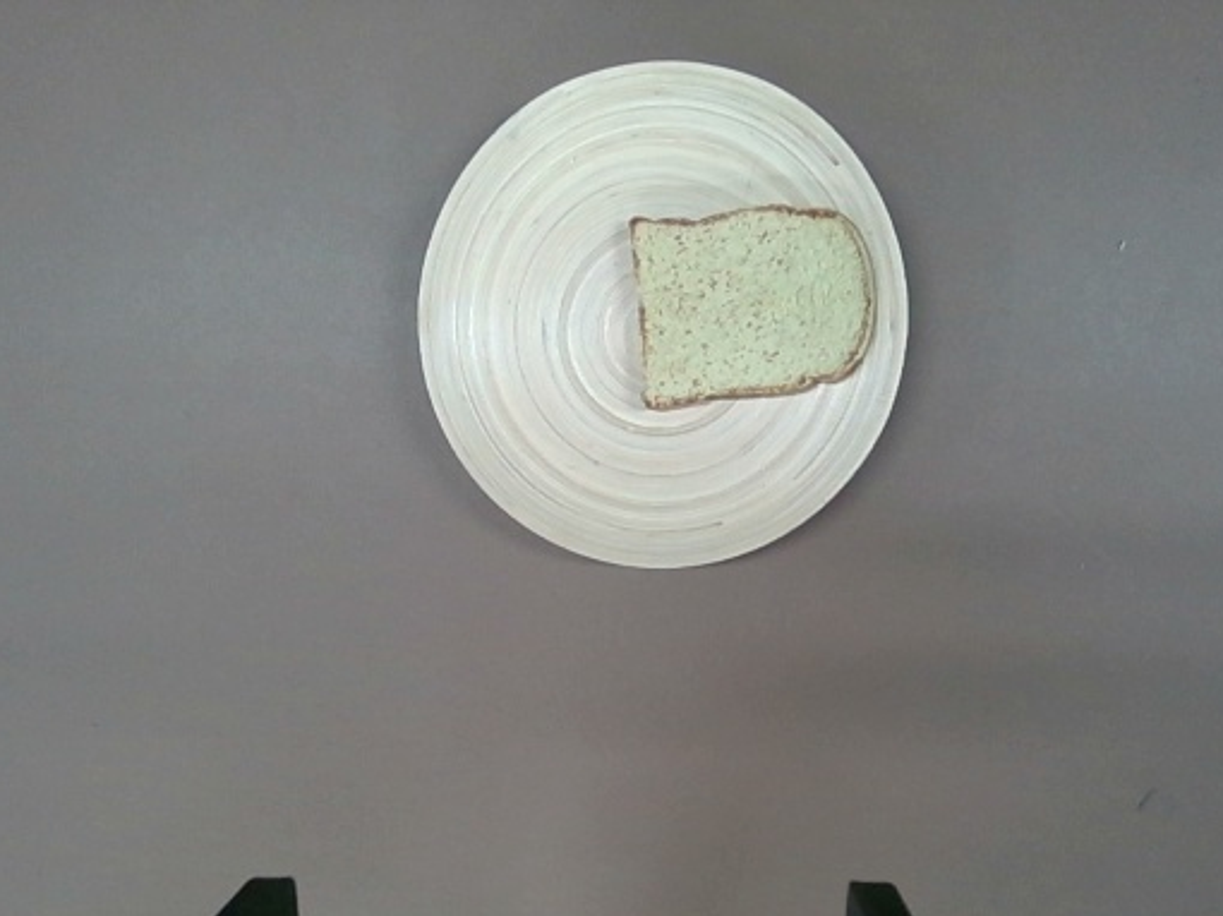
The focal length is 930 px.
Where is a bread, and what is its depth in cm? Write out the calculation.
Position in the image: (754, 293)
Endpoints: (640, 315), (872, 292)
Apparent size = sqrt((872 - 640)^2 + (315 - 292)^2) = 233 px
Physical size ≈ 14.1 cm
Depth = focal length * physical size / apparent size = 930 * 14.1 / 233 = 56.3 cm
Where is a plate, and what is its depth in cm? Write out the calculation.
Position in the image: (531, 305)
Endpoints: (664, 63), (664, 567)
Apparent size = 567 - 63 = 504 px
Physical size ≈ 30.3 cm
Depth = focal length * physical size / apparent size = 930 * 30.3 / 504 = 55.9 cm
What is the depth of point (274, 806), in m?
0.689
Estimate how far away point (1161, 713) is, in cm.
64.1
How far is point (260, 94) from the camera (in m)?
0.592
